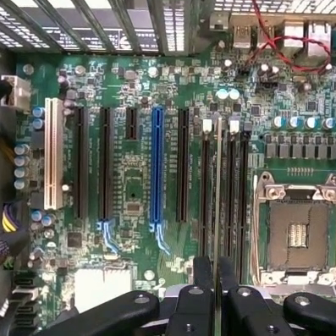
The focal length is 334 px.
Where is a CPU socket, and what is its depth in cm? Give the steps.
Location: (298, 235)
Edge pixels: (296, 285), (299, 184)
Apparent size = sqrt((299 - 296)^2 + (285 - 184)^2) = 101 px
Physical size: about 8.2 cm
Distance from the camera = focal length * physical size / apparent size = 334 * 8.2 / 101 = 27.1 cm
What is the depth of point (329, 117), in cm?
26.7
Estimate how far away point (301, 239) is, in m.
0.27
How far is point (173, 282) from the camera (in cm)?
27.0
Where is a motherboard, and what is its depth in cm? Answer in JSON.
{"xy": [134, 184], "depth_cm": 26.7}
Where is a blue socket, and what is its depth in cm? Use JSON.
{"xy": [156, 169], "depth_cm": 25.7}
